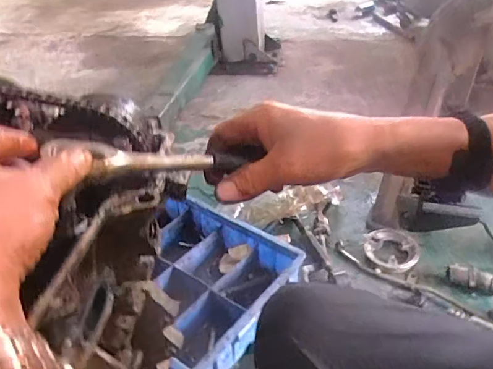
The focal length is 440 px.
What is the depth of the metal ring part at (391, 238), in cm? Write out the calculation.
Edge pixels: (363, 250), (420, 250)
Real span ≈ 12.7 cm
Span in pixels = 420 − 363 = 57 px
Distance from the camera = focal length × real span ÷ span in pixels = 440 × 12.7 ÷ 57 = 98.0 cm
